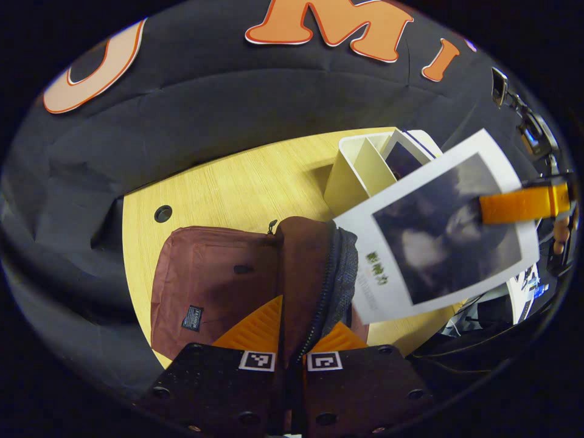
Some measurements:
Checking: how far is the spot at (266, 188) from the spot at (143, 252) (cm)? 38.9 cm
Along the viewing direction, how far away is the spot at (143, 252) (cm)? 39.4 cm
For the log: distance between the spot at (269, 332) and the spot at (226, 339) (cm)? 2.5 cm
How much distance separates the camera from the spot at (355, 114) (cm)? 52.3 cm
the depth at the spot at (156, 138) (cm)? 31.6 cm
